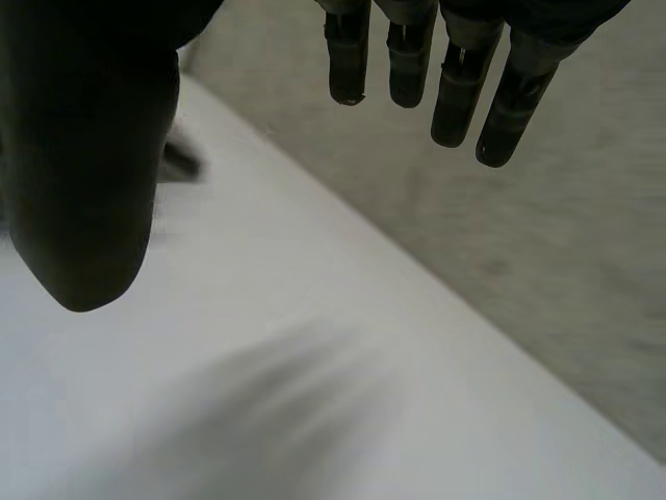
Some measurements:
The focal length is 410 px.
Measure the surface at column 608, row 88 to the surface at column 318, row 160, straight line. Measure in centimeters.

~44.8 cm

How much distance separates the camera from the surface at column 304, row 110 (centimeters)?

Somewhere near 76.6 cm.

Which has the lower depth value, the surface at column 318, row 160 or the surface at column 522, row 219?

The surface at column 522, row 219 is nearer the lens.

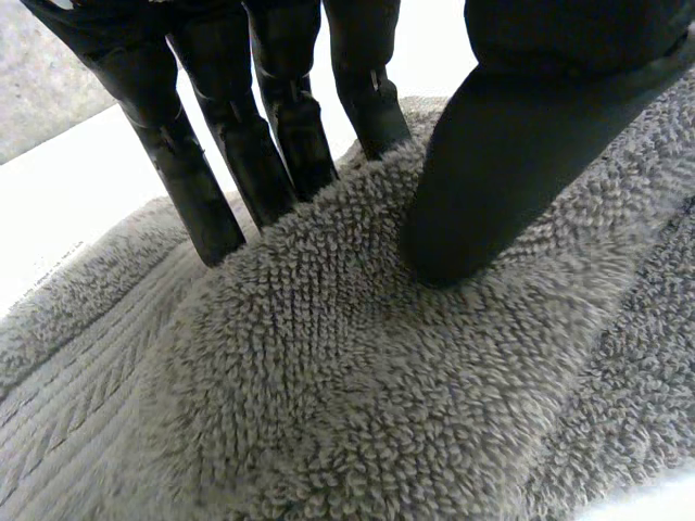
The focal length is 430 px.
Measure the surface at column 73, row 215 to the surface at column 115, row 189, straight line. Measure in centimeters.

~4.5 cm

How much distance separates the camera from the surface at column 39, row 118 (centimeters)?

Somewhere near 52.5 cm.

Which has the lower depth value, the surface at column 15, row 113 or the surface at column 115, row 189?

The surface at column 115, row 189 is nearer the lens.

